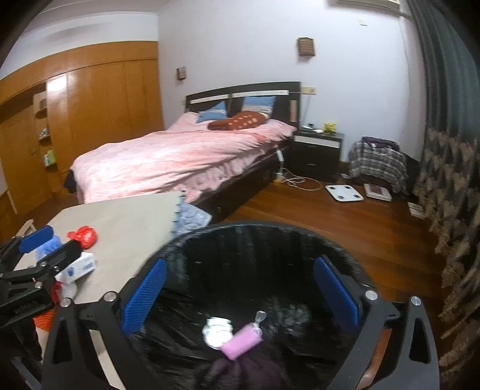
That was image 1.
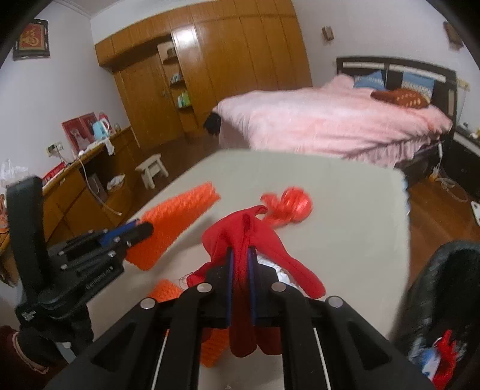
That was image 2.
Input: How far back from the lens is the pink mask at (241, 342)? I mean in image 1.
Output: 279 mm
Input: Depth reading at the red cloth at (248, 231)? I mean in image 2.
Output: 123 mm
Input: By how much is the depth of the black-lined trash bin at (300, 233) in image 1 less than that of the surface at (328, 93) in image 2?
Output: 1142 mm
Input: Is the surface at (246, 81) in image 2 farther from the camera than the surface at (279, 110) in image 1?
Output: yes
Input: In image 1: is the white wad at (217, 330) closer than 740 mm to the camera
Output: yes
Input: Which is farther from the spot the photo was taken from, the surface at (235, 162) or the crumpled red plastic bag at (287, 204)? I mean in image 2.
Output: the surface at (235, 162)
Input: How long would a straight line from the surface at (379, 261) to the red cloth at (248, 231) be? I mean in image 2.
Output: 199 mm
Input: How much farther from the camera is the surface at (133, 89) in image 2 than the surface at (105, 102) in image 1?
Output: 436 mm
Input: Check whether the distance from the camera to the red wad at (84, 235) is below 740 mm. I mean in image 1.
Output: yes
